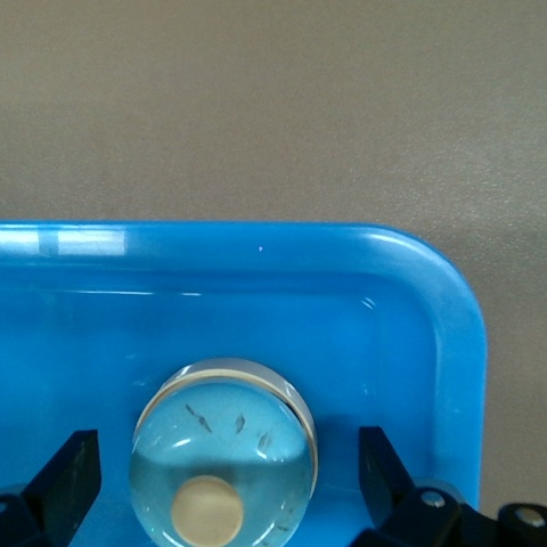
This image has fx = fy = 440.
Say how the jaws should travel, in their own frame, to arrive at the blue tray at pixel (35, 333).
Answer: 7.2 cm left, 3.8 cm up, 0.5 cm forward.
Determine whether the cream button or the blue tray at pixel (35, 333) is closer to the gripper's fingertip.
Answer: The cream button.
